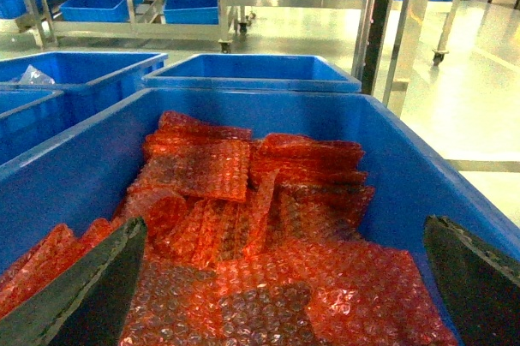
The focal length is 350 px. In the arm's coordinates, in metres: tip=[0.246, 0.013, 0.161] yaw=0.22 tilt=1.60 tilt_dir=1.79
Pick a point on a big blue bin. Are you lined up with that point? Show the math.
Big blue bin: pixel (50, 178)
Spot straight below the gripper: below the image
Gap right in the image ≈ -0.181 m
Gap up in the image ≈ 0.167 m
Image right, in the arm's axes = (cos(yaw), sin(yaw)) = (cos(0.22), sin(0.22)) = (0.976, 0.218)
Image up, in the arm's axes = (-sin(yaw), cos(yaw)) = (-0.218, 0.976)
Move = gap right × image right + gap up × image up = -0.181 × (0.976, 0.218) + 0.167 × (-0.218, 0.976) = (-0.213, 0.124) m
Target = tip + move = (0.246, 0.013) + (-0.213, 0.124) = (0.033, 0.137) m
Distance to move = √((-0.213)² + 0.124²) = 0.246 m
Lined up (within 0.02 m)? 0.246 ≥ 0.02, so no
